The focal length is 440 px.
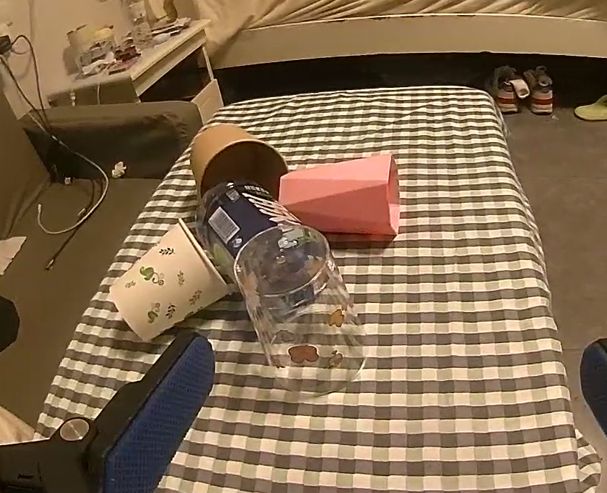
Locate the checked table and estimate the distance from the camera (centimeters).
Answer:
(400, 446), 24.1 centimeters

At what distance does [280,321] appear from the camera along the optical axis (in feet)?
0.839

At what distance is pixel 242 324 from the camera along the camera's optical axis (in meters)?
0.337

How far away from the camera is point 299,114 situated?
56.5cm

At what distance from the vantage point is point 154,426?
84mm

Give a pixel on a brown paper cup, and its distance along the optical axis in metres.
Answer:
(229, 160), 0.382 metres

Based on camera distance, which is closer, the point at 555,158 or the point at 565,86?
the point at 555,158

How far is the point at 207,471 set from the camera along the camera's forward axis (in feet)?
0.834

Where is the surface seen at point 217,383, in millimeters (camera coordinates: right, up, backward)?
(-64, -97, -303)

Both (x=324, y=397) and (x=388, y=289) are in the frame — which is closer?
(x=324, y=397)

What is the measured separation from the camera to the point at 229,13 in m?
1.422

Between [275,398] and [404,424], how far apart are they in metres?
0.087

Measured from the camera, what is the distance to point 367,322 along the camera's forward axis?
1.029 feet

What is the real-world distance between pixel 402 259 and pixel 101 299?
28.0 centimetres

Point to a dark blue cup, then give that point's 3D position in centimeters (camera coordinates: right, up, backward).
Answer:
[239,217], at (-4.8, 2.1, -32.6)

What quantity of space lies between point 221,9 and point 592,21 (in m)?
1.293

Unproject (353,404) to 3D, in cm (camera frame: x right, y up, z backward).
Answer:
(2.9, -10.1, -26.9)

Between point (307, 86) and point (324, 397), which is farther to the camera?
point (307, 86)

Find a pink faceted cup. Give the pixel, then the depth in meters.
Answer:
(343, 199), 0.346 meters

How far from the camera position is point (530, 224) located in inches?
13.82

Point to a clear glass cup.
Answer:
[300,303]

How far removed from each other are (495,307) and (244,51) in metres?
1.461
